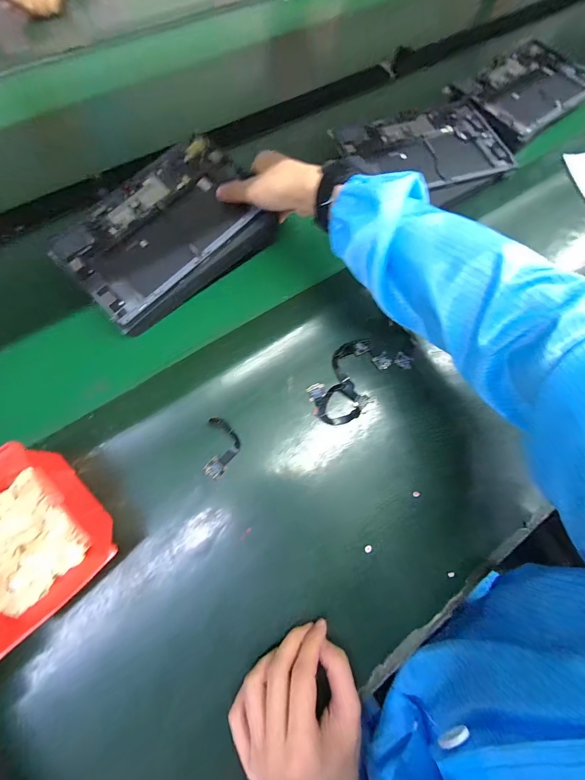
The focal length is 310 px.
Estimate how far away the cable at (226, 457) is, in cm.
34.1
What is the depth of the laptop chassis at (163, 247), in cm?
39.5
